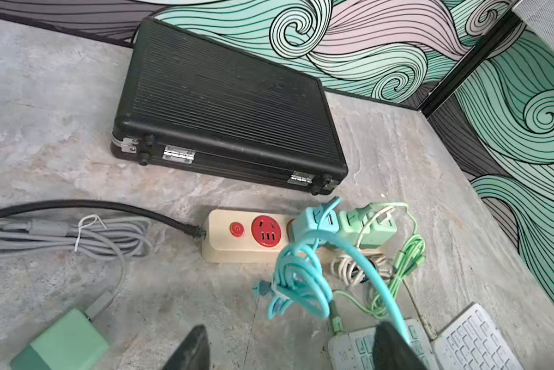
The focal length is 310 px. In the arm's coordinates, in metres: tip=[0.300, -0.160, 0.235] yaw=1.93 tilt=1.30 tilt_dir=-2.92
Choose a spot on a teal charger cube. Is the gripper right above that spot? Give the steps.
Teal charger cube: at (59, 356)
Spot straight below the gripper: below the picture
Offset right in the picture ≈ -0.086 m
Offset up in the picture ≈ 0.031 m
Picture right, in the arm's axes = (cos(yaw), sin(yaw)) = (cos(1.93), sin(1.93)) = (-0.352, 0.936)
Picture up, in the arm's axes = (-sin(yaw), cos(yaw)) = (-0.936, -0.352)
Move = offset right × picture right + offset up × picture up = -0.086 × (-0.352, 0.936) + 0.031 × (-0.936, -0.352) = (0.001, -0.091) m
New position = tip + move = (0.300, -0.160) + (0.001, -0.091) = (0.301, -0.251) m
Length of the move = √(0.001² + (-0.091)²) = 0.091 m
Lined up (within 0.02 m)? 0.091 ≥ 0.02, so no
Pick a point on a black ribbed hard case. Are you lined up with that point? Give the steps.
Black ribbed hard case: at (216, 112)
Spot straight below the gripper: below the picture
Offset right in the picture ≈ -0.027 m
Offset up in the picture ≈ 0.277 m
Picture right, in the arm's axes = (cos(yaw), sin(yaw)) = (cos(1.93), sin(1.93)) = (-0.352, 0.936)
Picture up, in the arm's axes = (-sin(yaw), cos(yaw)) = (-0.936, -0.352)
Move = offset right × picture right + offset up × picture up = -0.027 × (-0.352, 0.936) + 0.277 × (-0.936, -0.352) = (-0.250, -0.123) m
New position = tip + move = (0.300, -0.160) + (-0.250, -0.123) = (0.050, -0.283) m
Length of the move = √((-0.250)² + (-0.123)²) = 0.279 m
Lined up (within 0.02 m)? 0.279 ≥ 0.02, so no
